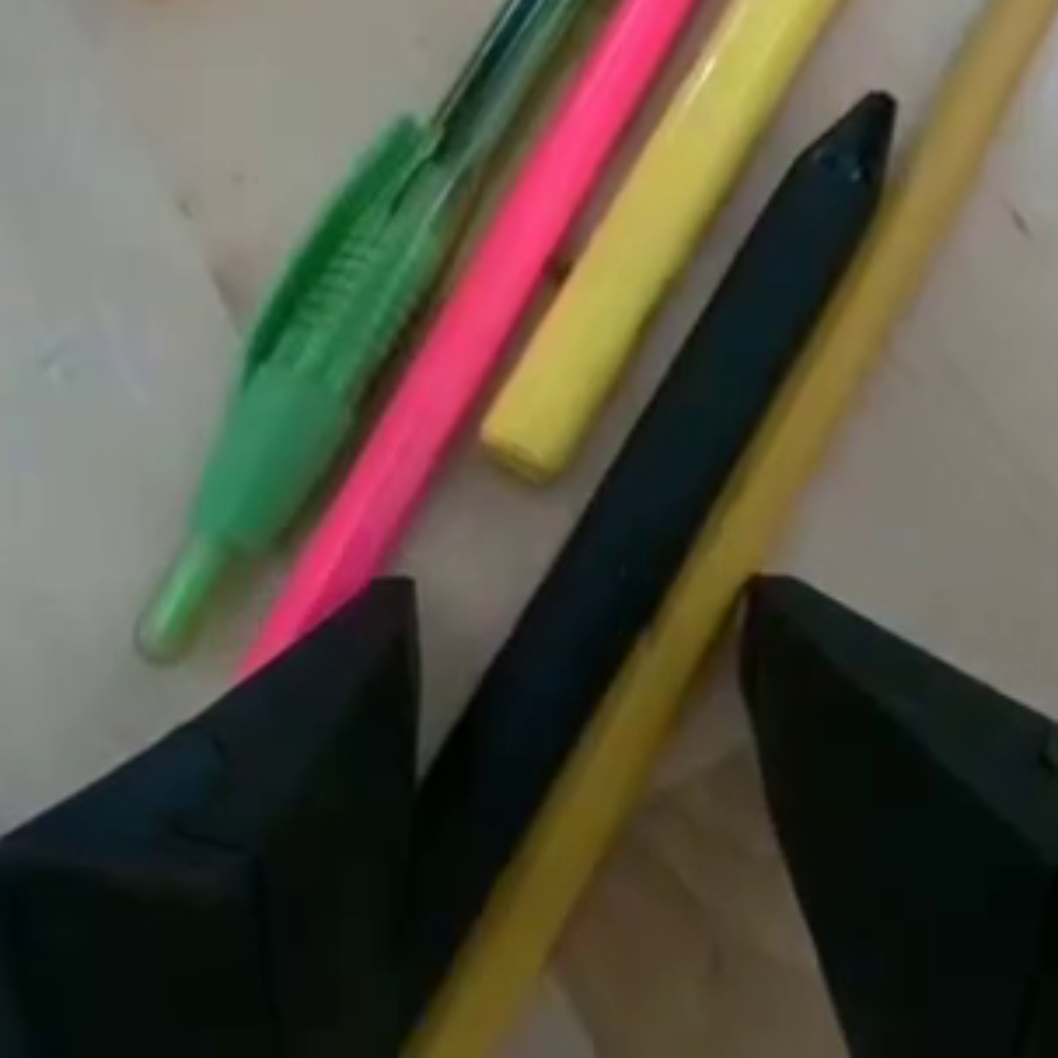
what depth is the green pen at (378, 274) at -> 10.2 cm or so.
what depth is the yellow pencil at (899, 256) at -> 10.2 cm or so.
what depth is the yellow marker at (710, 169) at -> 10.3 cm or so.
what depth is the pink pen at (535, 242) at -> 10.3 cm or so.
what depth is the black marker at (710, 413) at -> 9.9 cm or so.
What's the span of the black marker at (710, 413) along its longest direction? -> Roughly 8.3 cm at its longest.
